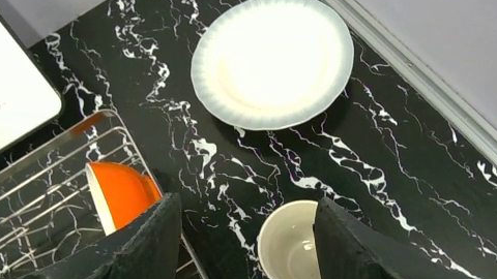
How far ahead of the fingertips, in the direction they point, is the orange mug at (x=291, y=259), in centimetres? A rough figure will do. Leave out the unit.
9
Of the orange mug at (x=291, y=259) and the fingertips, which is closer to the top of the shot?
the fingertips
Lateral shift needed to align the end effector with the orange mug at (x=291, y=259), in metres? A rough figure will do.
right by 0.04
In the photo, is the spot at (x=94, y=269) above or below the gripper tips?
below
